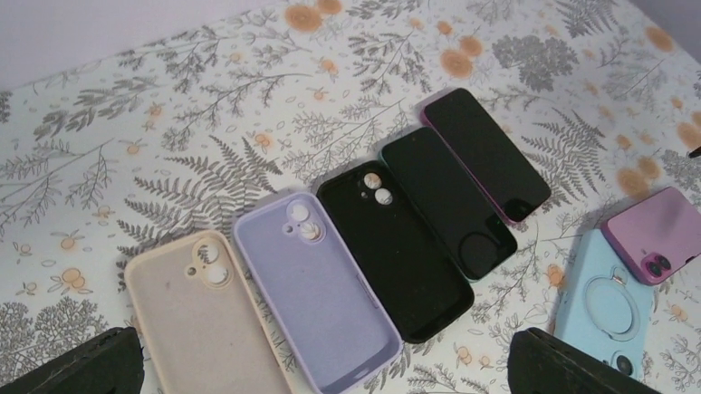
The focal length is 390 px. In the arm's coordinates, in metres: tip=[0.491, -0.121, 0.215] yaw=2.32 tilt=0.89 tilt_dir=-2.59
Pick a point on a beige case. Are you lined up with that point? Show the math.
Beige case: pixel (227, 389)
Spot straight below the gripper: (261, 375)
Error right in the picture: about -0.022 m
Error up in the picture: about -0.009 m
Picture right, in the arm's axes = (cos(yaw), sin(yaw)) = (cos(2.32), sin(2.32)) = (-0.681, 0.732)
Picture up, in the arm's axes = (-sin(yaw), cos(yaw)) = (-0.732, -0.681)
Move = error right * picture right + error up * picture up = -0.022 * (-0.681, 0.732) + (-0.009) * (-0.732, -0.681) = (0.022, -0.010) m
Target = tip + move = (0.491, -0.121) + (0.022, -0.010) = (0.513, -0.131) m
Length of the move = sqrt(0.022^2 + (-0.010)^2) = 0.024 m
Lined up (within 0.02 m)? 0.024 >= 0.02, so no
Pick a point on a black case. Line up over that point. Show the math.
Black case: pixel (419, 285)
Spot straight below the gripper: (261, 375)
Error right in the picture: about 0.127 m
Error up in the picture: about 0.069 m
Picture right, in the arm's axes = (cos(yaw), sin(yaw)) = (cos(2.32), sin(2.32)) = (-0.681, 0.732)
Picture up, in the arm's axes = (-sin(yaw), cos(yaw)) = (-0.732, -0.681)
Move = error right * picture right + error up * picture up = 0.127 * (-0.681, 0.732) + 0.069 * (-0.732, -0.681) = (-0.137, 0.046) m
Target = tip + move = (0.491, -0.121) + (-0.137, 0.046) = (0.354, -0.075) m
Length of the move = sqrt((-0.137)^2 + 0.046^2) = 0.145 m
Lined up before the move (within 0.02 m)? 0.145 >= 0.02, so no
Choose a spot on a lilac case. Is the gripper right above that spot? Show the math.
Lilac case: pixel (341, 336)
Spot straight below the gripper: (261, 375)
Error right in the picture: about 0.060 m
Error up in the picture: about 0.028 m
Picture right, in the arm's axes = (cos(yaw), sin(yaw)) = (cos(2.32), sin(2.32)) = (-0.681, 0.732)
Picture up, in the arm's axes = (-sin(yaw), cos(yaw)) = (-0.732, -0.681)
Move = error right * picture right + error up * picture up = 0.060 * (-0.681, 0.732) + 0.028 * (-0.732, -0.681) = (-0.061, 0.025) m
Target = tip + move = (0.491, -0.121) + (-0.061, 0.025) = (0.430, -0.096) m
Length of the move = sqrt((-0.061)^2 + 0.025^2) = 0.066 m
Lined up (within 0.02 m)? 0.066 >= 0.02, so no
